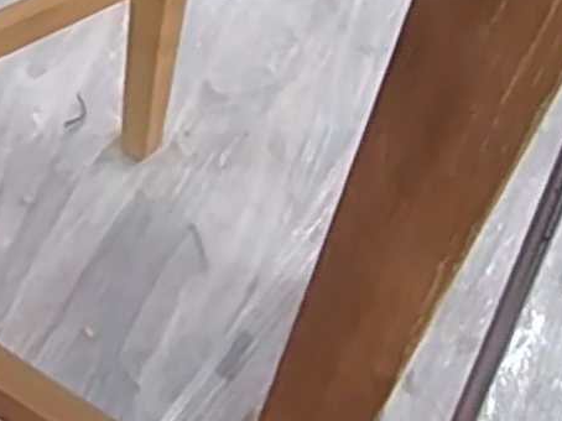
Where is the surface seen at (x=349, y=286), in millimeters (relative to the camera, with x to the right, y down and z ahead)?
(21, 24, 292)

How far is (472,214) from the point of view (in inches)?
10.00

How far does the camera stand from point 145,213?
907mm

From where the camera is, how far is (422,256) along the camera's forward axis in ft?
0.887

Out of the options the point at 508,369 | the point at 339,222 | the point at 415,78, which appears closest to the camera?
the point at 415,78

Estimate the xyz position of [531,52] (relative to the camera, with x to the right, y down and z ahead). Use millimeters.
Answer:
(60, -38, 221)

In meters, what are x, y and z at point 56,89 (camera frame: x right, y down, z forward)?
(-0.228, -0.123, 0.940)

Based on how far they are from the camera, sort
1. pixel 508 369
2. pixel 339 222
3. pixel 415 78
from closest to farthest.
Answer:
pixel 415 78, pixel 339 222, pixel 508 369

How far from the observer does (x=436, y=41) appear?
23.0 centimetres

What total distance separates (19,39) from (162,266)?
0.301 m

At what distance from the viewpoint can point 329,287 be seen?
0.297 meters

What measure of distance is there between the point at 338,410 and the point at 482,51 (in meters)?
0.146

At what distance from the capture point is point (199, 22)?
1.003 m

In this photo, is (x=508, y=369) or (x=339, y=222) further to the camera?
(x=508, y=369)

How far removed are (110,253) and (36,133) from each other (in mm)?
147

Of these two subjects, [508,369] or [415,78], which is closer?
[415,78]

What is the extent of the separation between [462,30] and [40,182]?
73.8 centimetres

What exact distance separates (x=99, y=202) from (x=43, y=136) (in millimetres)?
89

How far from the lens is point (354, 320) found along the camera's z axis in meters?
0.299

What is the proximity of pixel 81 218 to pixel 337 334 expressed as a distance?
2.053 feet

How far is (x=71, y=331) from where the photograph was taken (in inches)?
33.65

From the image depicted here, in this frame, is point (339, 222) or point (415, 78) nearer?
point (415, 78)

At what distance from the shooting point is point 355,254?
11.17 inches
